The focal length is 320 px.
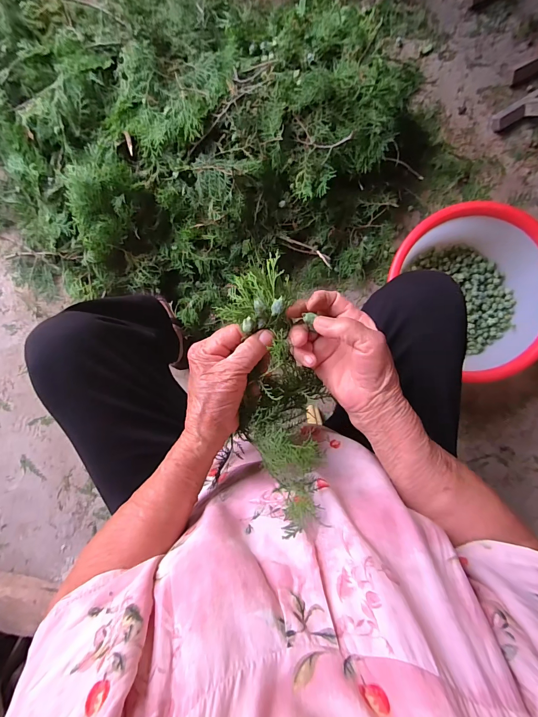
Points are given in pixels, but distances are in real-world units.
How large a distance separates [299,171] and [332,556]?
0.654m

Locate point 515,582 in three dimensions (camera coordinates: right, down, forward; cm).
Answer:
(18.8, 17.1, 24.5)

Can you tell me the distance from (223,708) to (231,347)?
0.239 metres

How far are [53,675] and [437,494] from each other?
317 mm

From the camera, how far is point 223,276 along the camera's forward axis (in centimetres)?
73.7

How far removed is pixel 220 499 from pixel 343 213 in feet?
2.118

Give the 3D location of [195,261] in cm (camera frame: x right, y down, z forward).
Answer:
(-16.5, -21.6, 72.2)

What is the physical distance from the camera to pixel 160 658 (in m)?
0.199

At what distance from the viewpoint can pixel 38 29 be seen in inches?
26.39

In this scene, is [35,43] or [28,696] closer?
[28,696]

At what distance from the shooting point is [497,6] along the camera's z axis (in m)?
0.737

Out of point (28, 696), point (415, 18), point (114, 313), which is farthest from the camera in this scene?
point (415, 18)

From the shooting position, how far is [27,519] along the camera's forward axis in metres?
0.812

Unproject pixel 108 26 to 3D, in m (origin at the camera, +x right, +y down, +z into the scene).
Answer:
(-0.324, -0.671, 0.652)

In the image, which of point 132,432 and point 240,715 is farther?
point 132,432

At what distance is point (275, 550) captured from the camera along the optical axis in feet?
0.874

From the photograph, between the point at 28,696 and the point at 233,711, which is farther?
the point at 28,696

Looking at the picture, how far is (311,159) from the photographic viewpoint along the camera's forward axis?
2.082 feet

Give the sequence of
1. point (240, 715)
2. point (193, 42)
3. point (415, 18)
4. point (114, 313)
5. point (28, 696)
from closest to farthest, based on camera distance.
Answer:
point (240, 715)
point (28, 696)
point (114, 313)
point (193, 42)
point (415, 18)

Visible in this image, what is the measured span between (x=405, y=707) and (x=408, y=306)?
32.8 centimetres

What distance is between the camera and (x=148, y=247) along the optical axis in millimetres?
712

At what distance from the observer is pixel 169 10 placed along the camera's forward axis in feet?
2.254

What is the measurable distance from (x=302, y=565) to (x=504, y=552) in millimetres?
173
